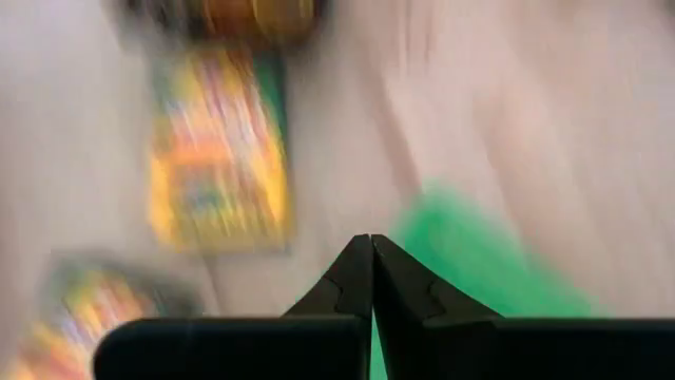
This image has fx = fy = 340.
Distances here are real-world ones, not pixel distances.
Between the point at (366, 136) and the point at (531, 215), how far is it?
I'd say 11.1 centimeters.

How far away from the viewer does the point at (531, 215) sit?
Approximately 20.5 centimeters.

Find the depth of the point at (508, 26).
Maybe 22.0 centimeters.

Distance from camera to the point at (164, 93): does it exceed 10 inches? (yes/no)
no

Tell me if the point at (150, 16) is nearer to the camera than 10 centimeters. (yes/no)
no

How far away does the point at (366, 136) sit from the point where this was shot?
It's roughly 21.3 centimeters from the lens.

